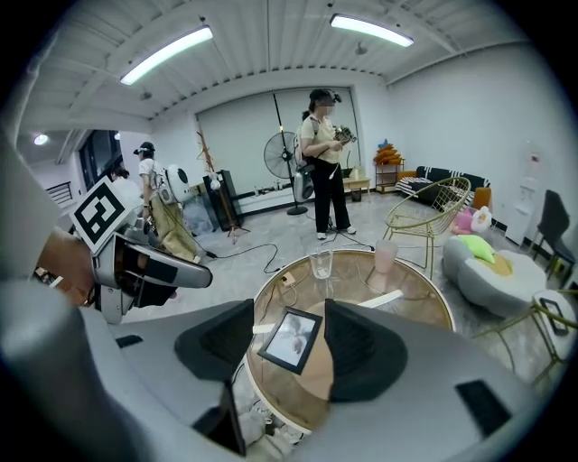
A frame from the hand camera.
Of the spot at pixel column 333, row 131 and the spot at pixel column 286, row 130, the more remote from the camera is the spot at pixel column 286, row 130.
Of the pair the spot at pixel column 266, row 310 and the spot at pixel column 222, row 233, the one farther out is the spot at pixel column 222, row 233.
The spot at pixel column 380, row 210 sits 6 feet from the camera.
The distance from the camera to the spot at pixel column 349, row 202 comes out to 8 feet.
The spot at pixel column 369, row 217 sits 6 feet from the camera.
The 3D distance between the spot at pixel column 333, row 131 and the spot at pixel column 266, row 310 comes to 5 feet.
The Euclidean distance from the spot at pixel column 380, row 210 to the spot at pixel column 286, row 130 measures 8 feet.
